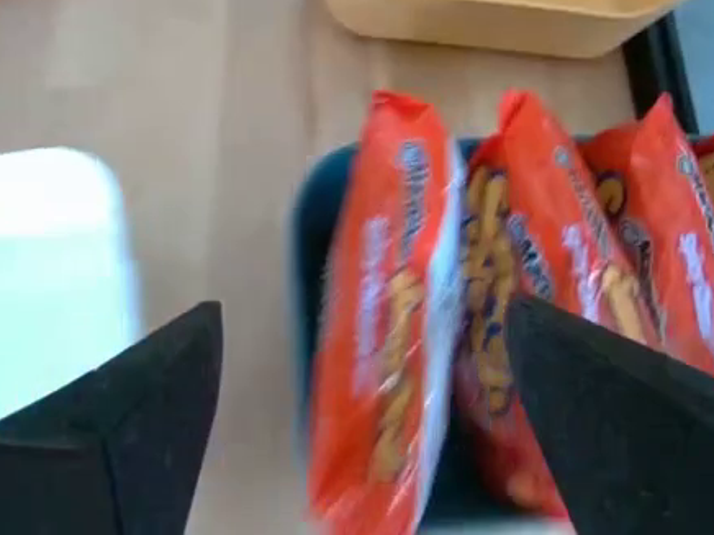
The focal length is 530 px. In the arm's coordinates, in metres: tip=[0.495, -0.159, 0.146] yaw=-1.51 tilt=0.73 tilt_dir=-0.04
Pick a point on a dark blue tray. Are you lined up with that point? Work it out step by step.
Dark blue tray: pixel (460, 504)
Where the gripper would land if it went straight down: (332, 355)
Offset right in the picture ≈ 0.060 m
Offset up in the picture ≈ -0.044 m
Picture right, in the arm's axes = (cos(yaw), sin(yaw)) = (cos(-1.51), sin(-1.51)) = (0.061, -0.998)
Picture up, in the arm's axes = (-sin(yaw), cos(yaw)) = (0.998, 0.061)
Move = offset right * picture right + offset up * picture up = 0.060 * (0.061, -0.998) + (-0.044) * (0.998, 0.061) = (-0.040, -0.063) m
Goal = tip + move = (0.495, -0.159) + (-0.040, -0.063) = (0.455, -0.222) m
Length of the move = sqrt((-0.040)^2 + (-0.063)^2) = 0.075 m
Lined up (within 0.02 m)? 0.075 >= 0.02, so no
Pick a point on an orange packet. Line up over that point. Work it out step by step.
Orange packet: pixel (392, 283)
Where the gripper would land if it went straight down: (332, 355)
Offset right in the picture ≈ 0.015 m
Offset up in the picture ≈ 0.019 m
Picture right, in the arm's axes = (cos(yaw), sin(yaw)) = (cos(-1.51), sin(-1.51)) = (0.061, -0.998)
Picture up, in the arm's axes = (-sin(yaw), cos(yaw)) = (0.998, 0.061)
Move = offset right * picture right + offset up * picture up = 0.015 * (0.061, -0.998) + 0.019 * (0.998, 0.061) = (0.020, -0.014) m
Goal = tip + move = (0.495, -0.159) + (0.020, -0.014) = (0.515, -0.173) m
Length of the move = sqrt(0.020^2 + (-0.014)^2) = 0.024 m
Lined up before the move (within 0.02 m)? 0.024 >= 0.02, so no
